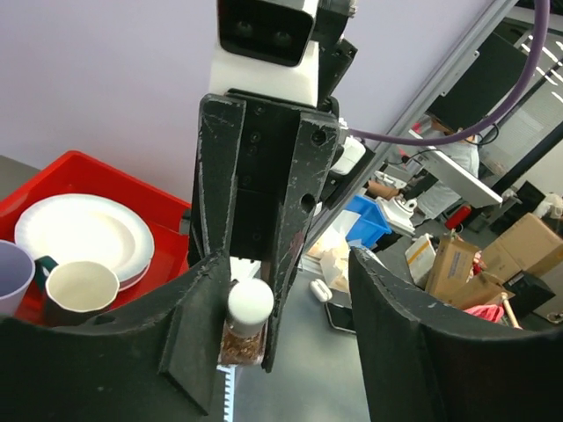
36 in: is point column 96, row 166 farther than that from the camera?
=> No
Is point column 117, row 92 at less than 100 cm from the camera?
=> Yes
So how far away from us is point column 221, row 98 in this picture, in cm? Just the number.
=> 16.3
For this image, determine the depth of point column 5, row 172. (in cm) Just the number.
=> 64.4
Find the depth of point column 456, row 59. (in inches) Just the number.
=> 25.6
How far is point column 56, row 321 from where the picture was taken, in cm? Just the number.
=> 42.7
